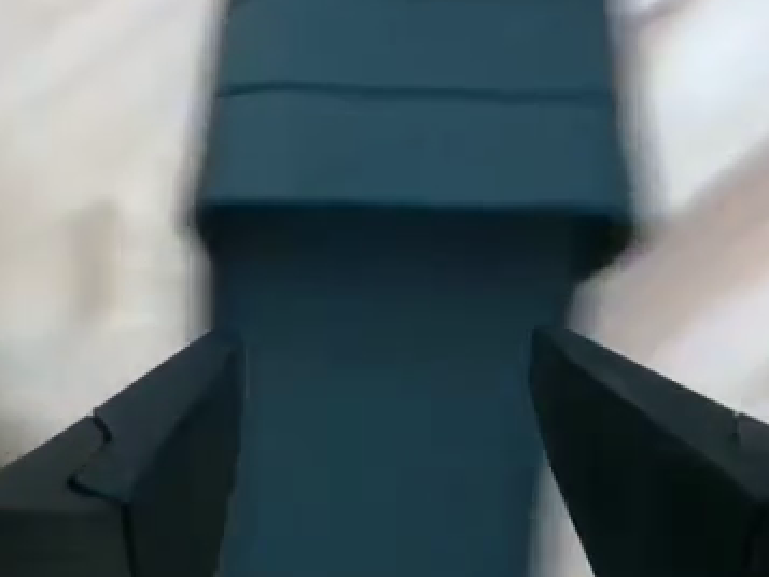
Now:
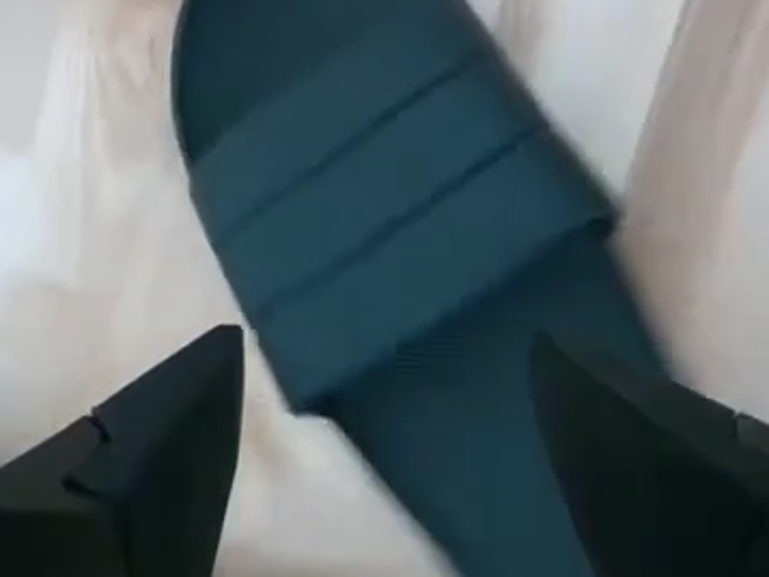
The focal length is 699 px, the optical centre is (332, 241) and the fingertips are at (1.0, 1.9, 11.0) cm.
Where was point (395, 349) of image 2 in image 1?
[329, 205]
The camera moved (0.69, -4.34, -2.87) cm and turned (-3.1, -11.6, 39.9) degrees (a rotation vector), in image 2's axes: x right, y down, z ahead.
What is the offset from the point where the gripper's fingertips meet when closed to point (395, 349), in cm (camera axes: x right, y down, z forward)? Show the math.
In image 1: (329, 205)
Lens distortion: small
Corrected for the turn = (329, 205) rotated by (3.1, 11.6, -39.9) degrees = (425, 131)
Disparity in y = 131 - 349 = -218 px
Pixels from centre = 131 - 241 = -110 px
Depth = (focal length * move down - pixels from centre * move ahead) / disparity = (699 * (-4.34) - (-110) * (-2.87)) / (-218) = (-3033.66 - 315.7) / (-218) = -3349.36 / (-218) = 15.4 cm
Right of the camera = (x - centre x) * depth / focal length = (395 - 332) * 15.4 / 699 = 1.4 cm
Down from the camera = (y - centre y) * depth / focal length = (349 - 241) * 15.4 / 699 = 2.4 cm
From the fingertips = (right, down, depth) - fingertips = (1.4, 2.4, 15.4) - (1.0, 1.9, 11.0) = (0.4, 0.5, 4.4) cm
Would the fingertips close on that exact spot? no
